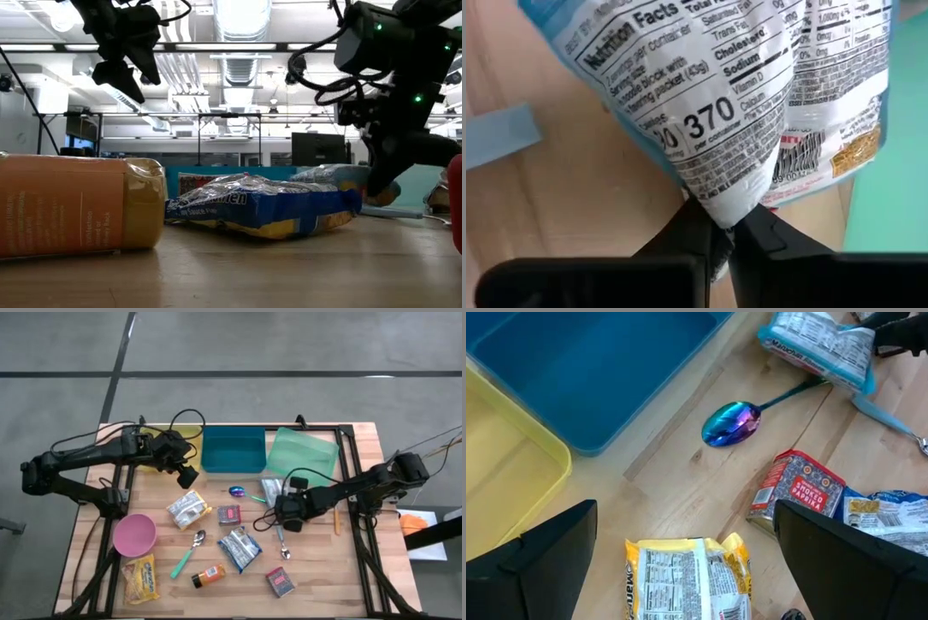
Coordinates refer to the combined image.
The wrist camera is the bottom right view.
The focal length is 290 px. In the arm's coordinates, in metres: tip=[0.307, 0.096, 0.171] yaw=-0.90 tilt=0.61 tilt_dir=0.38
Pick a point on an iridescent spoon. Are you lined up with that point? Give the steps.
Iridescent spoon: pixel (731, 423)
Spot straight below the gripper: (634, 523)
Offset right in the image: about 0.100 m
Offset up in the image: about 0.105 m
Image right, in the arm's axes = (cos(yaw), sin(yaw)) = (cos(-0.90), sin(-0.90)) = (0.622, -0.783)
Image up, in the arm's axes = (-sin(yaw), cos(yaw)) = (0.783, 0.622)
Move = offset right * image right + offset up * image up = 0.100 * (0.622, -0.783) + 0.105 * (0.783, 0.622) = (0.144, -0.013) m
New position = tip + move = (0.307, 0.096) + (0.144, -0.013) = (0.451, 0.083) m
Distance to move = sqrt(0.144^2 + (-0.013)^2) = 0.145 m
Lined up (within 0.02 m)? 0.145 >= 0.02, so no
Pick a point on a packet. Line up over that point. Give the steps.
Packet: pixel (817, 340)
Spot straight below the gripper: (634, 523)
Offset right in the image: about 0.192 m
Offset up in the image: about 0.196 m
Image right, in the arm's axes = (cos(yaw), sin(yaw)) = (cos(-0.90), sin(-0.90)) = (0.622, -0.783)
Image up, in the arm's axes = (-sin(yaw), cos(yaw)) = (0.783, 0.622)
Move = offset right * image right + offset up * image up = 0.192 * (0.622, -0.783) + 0.196 * (0.783, 0.622) = (0.273, -0.028) m
New position = tip + move = (0.307, 0.096) + (0.273, -0.028) = (0.580, 0.068) m
Distance to move = sqrt(0.273^2 + (-0.028)^2) = 0.274 m
Already lined up (within 0.02 m)? 0.274 >= 0.02, so no
